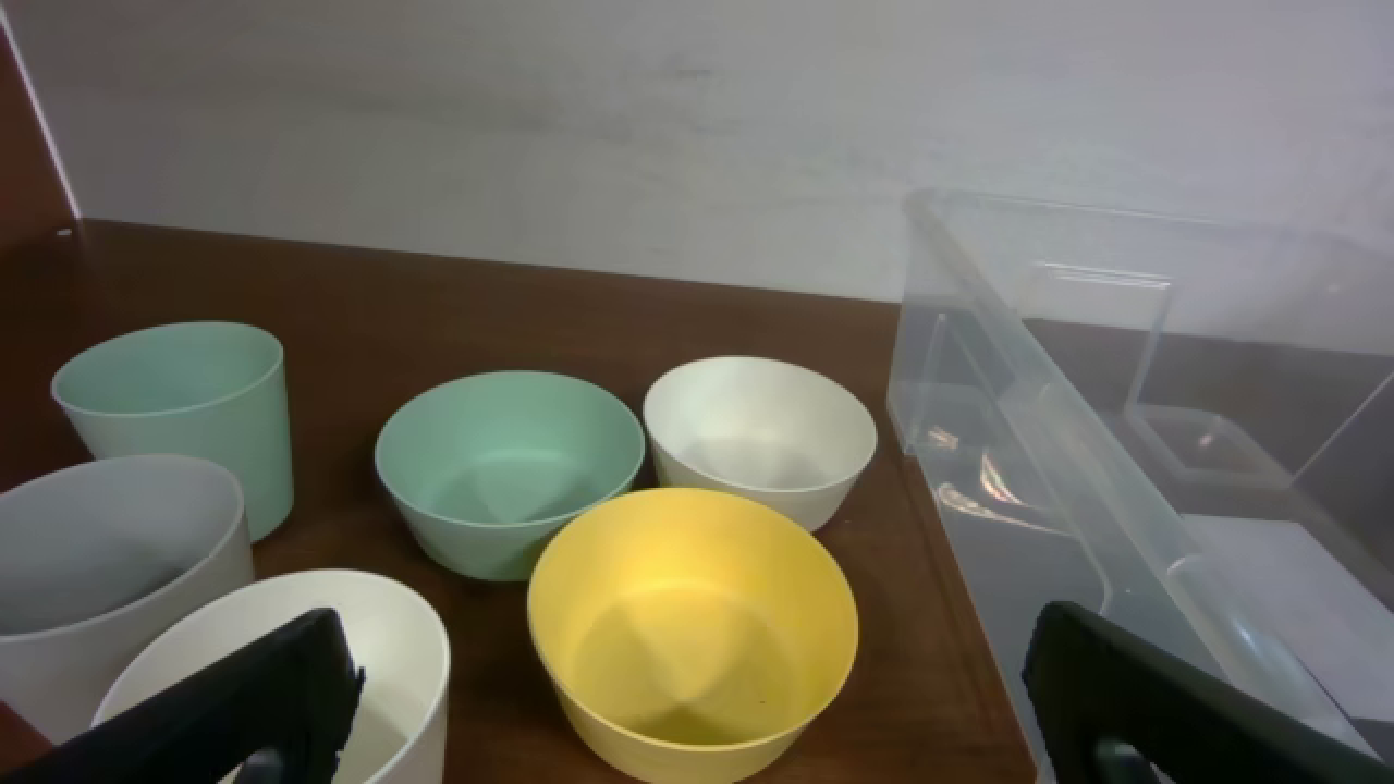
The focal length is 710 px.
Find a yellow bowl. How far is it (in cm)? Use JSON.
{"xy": [689, 595], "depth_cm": 30.7}
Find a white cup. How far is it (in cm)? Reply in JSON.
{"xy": [123, 530], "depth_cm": 23.9}
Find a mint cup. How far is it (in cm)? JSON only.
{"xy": [170, 390], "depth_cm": 31.2}
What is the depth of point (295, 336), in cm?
47.8
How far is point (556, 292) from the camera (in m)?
0.573
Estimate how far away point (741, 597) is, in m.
0.304
